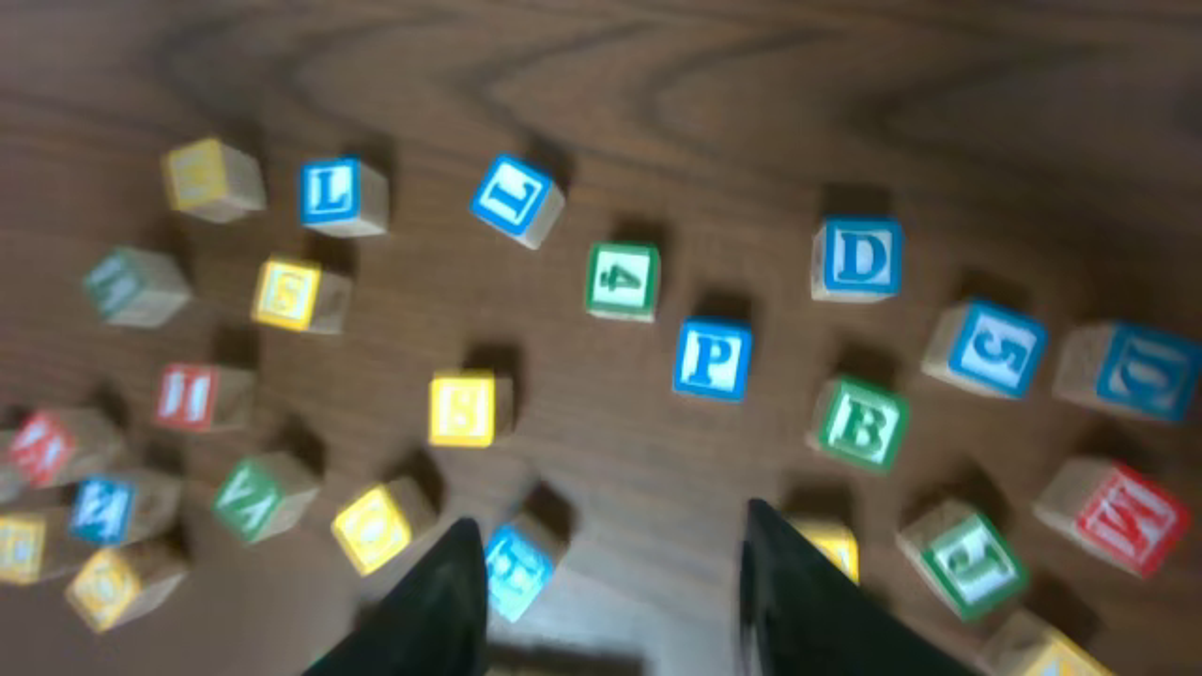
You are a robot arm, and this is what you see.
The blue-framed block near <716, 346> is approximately 3.0 cm in width.
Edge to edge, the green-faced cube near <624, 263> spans 3.1 cm.
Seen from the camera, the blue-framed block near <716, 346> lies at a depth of 25.9 cm.
